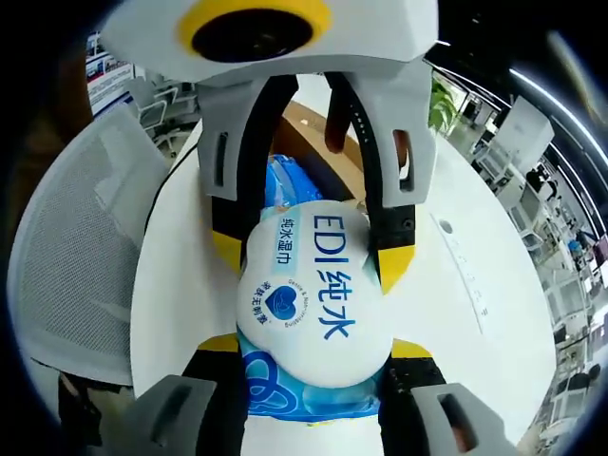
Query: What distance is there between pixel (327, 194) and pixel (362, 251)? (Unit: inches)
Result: 7.5 inches
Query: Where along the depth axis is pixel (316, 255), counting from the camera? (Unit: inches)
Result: 4.0 inches
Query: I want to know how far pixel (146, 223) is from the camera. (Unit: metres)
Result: 0.257 metres
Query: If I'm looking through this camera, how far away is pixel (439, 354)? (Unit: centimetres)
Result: 22.7 centimetres
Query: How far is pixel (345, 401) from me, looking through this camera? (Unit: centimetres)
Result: 6.7 centimetres
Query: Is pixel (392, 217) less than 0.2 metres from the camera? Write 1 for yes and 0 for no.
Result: 1
